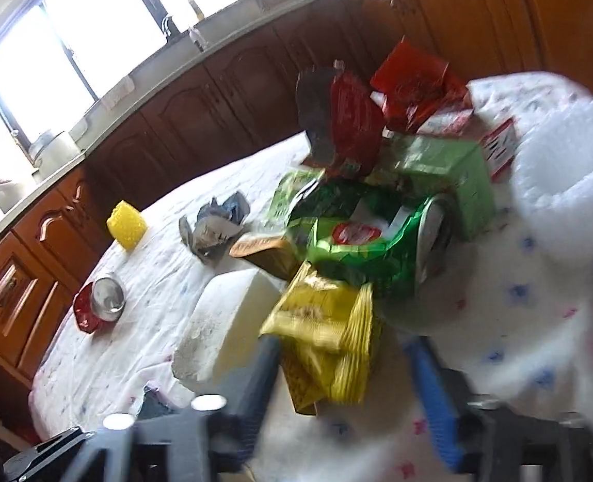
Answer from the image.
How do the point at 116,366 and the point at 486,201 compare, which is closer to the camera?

point at 486,201

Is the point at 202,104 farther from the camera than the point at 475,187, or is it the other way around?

point at 202,104

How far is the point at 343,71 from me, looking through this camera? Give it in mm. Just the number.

167

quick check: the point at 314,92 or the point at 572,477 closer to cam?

point at 572,477

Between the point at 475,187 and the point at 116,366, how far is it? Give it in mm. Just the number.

346

